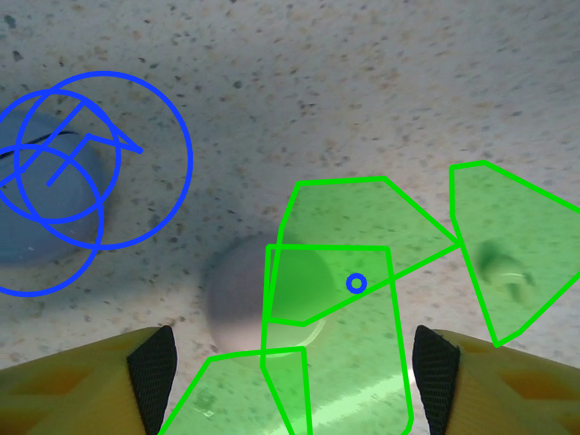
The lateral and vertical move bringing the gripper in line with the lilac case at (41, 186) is 3.1 inches left and 1.3 inches up.
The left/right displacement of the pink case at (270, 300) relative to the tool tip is 0.3 inches left.
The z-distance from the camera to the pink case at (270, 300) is 4.9 inches.
